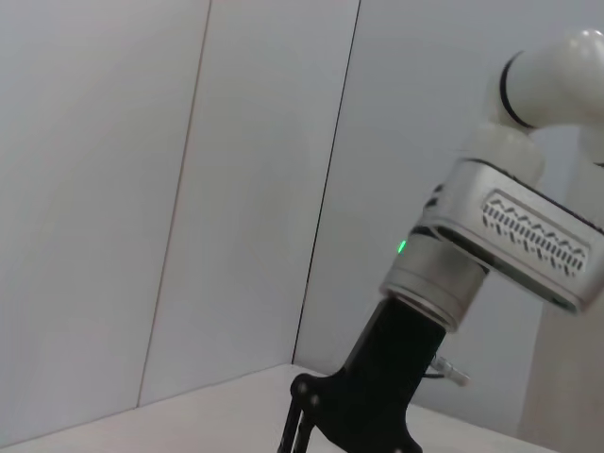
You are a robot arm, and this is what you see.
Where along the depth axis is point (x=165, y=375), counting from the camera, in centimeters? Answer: The camera is 72.2 cm from point (x=165, y=375).
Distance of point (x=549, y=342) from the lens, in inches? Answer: About 36.8 in from the camera.
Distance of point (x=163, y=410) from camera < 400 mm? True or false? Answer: False.
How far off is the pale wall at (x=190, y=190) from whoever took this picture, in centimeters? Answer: 69.1 cm.
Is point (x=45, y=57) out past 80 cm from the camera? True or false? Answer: False.
